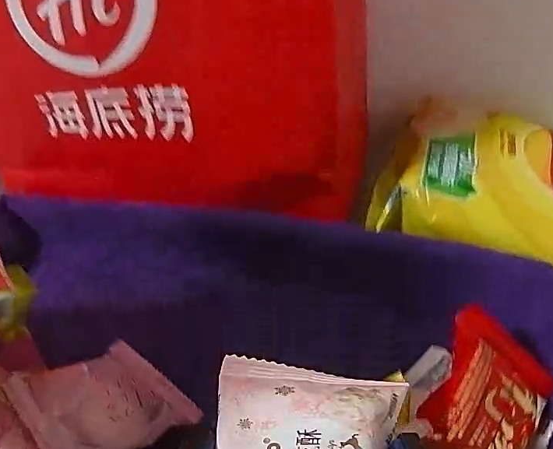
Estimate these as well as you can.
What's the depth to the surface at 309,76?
0.181 meters.
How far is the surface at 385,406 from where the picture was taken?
0.112 meters.
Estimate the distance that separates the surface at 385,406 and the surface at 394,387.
0.008 meters.
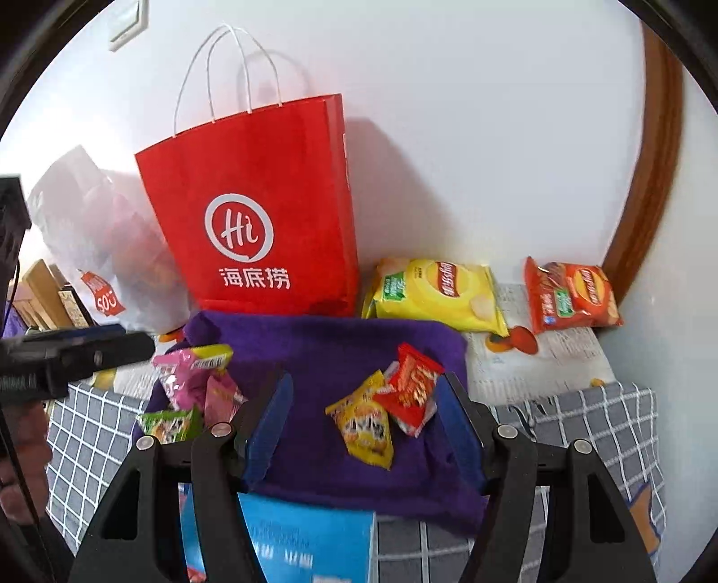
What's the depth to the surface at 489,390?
0.279 meters.
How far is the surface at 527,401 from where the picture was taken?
0.252 meters.
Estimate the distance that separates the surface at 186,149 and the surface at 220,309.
0.219 meters.
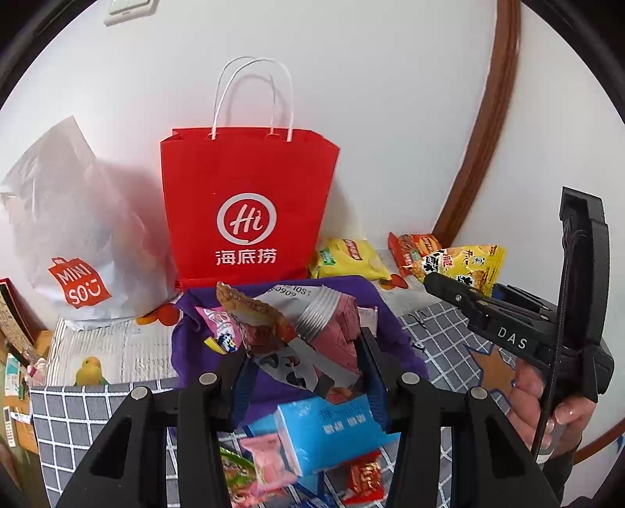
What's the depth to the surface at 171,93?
0.233 meters.
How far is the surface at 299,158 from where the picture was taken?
0.279 meters.
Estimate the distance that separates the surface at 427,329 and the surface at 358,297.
0.156 meters.
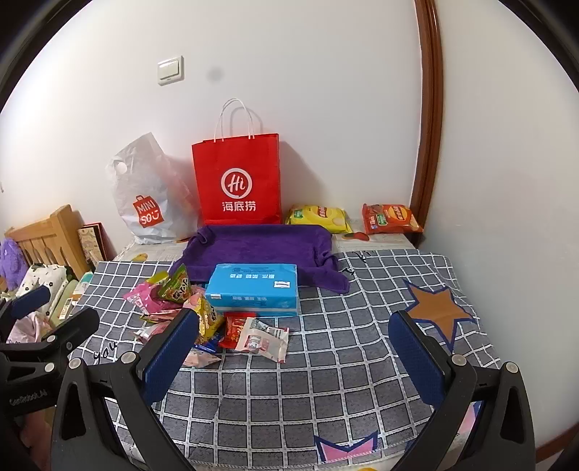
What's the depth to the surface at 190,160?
0.601 meters.
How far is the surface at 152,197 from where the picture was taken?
0.505 meters.
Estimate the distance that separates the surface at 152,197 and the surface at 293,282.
0.447 meters.
